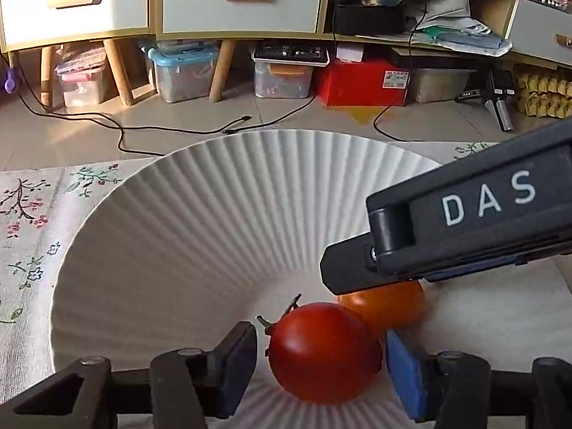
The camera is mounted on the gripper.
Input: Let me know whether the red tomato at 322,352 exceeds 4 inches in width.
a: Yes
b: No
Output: b: No
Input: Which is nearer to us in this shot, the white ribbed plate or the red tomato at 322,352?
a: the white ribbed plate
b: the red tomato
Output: b: the red tomato
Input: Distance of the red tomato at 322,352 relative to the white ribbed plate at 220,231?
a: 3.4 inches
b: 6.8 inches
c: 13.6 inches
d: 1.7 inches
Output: a: 3.4 inches
